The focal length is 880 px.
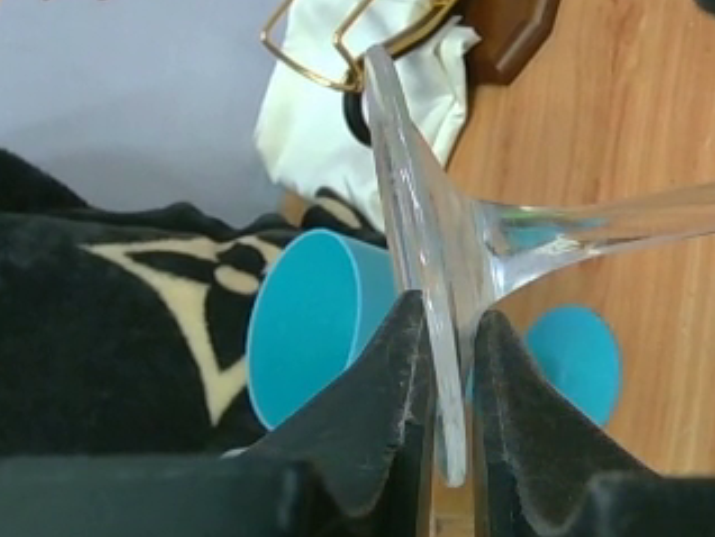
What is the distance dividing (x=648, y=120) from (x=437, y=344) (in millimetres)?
367

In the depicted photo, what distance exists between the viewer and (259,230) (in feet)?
1.887

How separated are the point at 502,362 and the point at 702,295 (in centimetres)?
32.5

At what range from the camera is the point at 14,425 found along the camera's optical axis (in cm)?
44.9

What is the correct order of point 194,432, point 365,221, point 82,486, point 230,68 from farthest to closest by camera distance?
point 230,68 → point 365,221 → point 194,432 → point 82,486

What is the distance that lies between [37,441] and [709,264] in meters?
0.333

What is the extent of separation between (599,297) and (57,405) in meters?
0.277

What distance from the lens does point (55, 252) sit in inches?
19.99

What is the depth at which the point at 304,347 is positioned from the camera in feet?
1.332

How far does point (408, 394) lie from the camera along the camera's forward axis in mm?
99

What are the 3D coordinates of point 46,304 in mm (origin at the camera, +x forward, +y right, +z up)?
(479, -160, -18)

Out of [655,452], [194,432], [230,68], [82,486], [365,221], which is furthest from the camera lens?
[230,68]

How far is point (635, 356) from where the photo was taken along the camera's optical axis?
427mm

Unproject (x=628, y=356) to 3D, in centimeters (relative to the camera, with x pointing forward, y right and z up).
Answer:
(43.1, 13.6, -4.4)

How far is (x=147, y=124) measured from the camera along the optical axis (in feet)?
2.377

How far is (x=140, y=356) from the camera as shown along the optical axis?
1.525 ft

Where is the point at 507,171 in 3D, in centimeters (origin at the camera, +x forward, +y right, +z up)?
(52.8, 9.1, 5.9)

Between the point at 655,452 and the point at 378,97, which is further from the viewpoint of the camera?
the point at 655,452

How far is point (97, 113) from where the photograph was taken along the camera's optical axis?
702 mm

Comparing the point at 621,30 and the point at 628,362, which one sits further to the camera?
the point at 621,30

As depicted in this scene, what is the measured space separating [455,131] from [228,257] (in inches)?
6.56

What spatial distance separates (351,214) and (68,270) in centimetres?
18.7

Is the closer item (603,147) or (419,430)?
(419,430)
